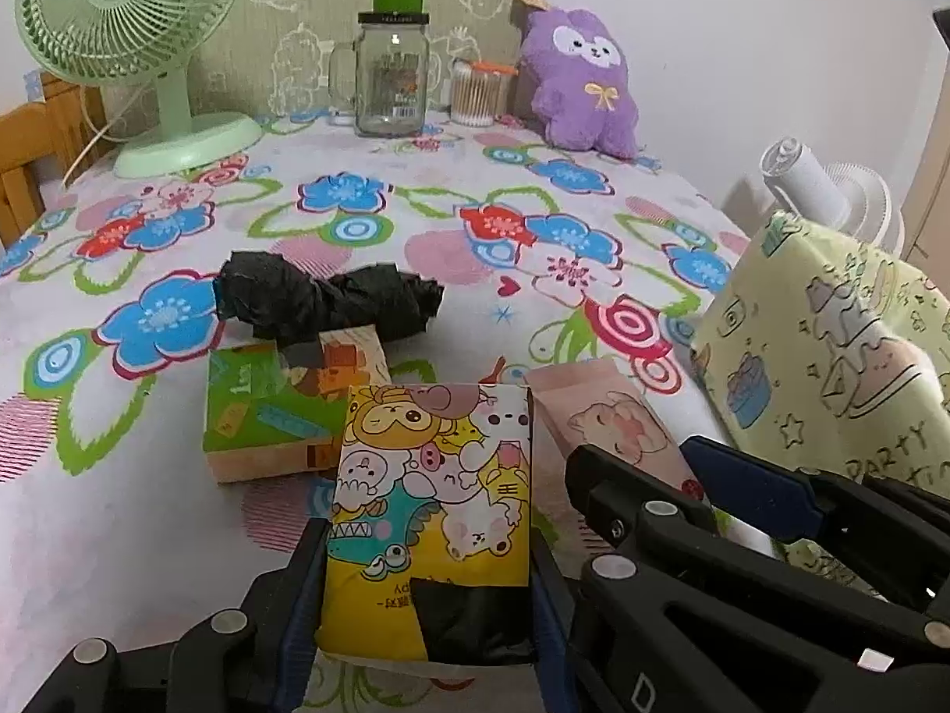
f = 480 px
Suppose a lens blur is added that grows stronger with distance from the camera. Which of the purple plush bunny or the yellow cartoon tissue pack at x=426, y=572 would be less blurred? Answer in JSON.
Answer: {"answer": "the yellow cartoon tissue pack"}
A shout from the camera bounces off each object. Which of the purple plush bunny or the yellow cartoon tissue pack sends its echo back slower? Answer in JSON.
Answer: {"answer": "the purple plush bunny"}
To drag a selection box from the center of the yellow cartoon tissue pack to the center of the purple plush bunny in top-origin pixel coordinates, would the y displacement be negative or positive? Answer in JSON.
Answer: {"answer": "negative"}
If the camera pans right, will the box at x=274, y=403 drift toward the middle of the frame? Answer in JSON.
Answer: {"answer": "no"}
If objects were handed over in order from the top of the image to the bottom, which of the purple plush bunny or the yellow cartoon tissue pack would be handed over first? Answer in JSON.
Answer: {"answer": "the purple plush bunny"}
